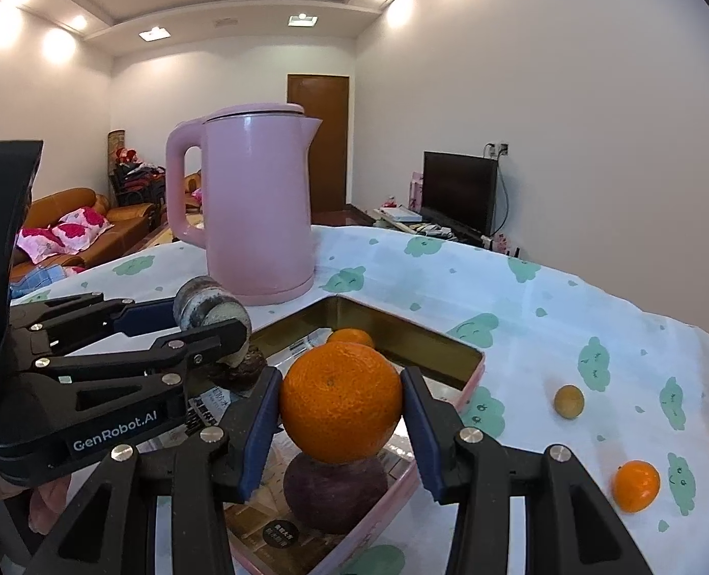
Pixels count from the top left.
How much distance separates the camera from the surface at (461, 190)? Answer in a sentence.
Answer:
The z-distance from the camera to the surface at (461, 190) is 177.9 cm.
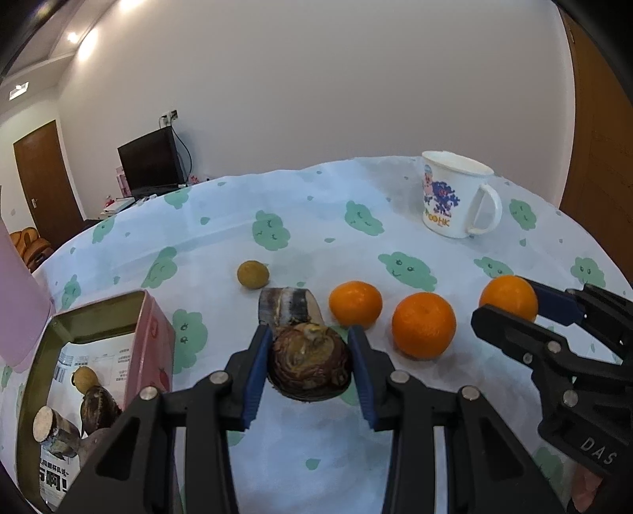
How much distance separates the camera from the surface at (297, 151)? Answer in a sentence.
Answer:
The z-distance from the camera to the surface at (297, 151) is 120.0 cm.
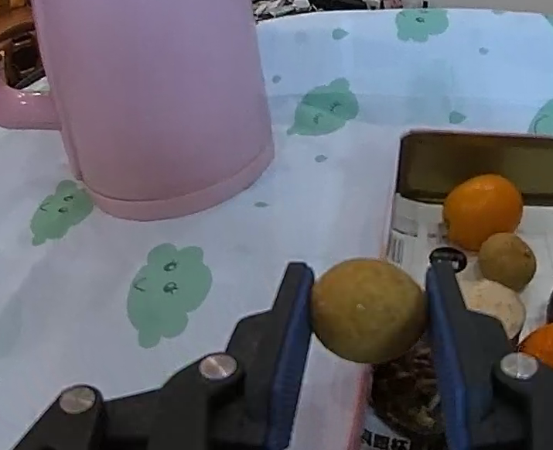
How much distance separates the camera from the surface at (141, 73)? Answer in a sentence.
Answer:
The z-distance from the camera to the surface at (141, 73) is 22.8 cm.
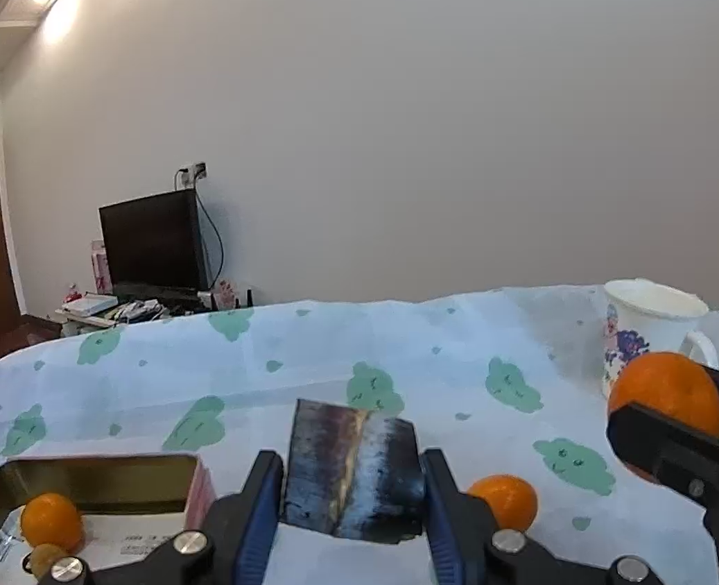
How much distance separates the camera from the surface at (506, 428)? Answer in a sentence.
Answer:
The z-distance from the camera to the surface at (506, 428) is 29.0 cm.
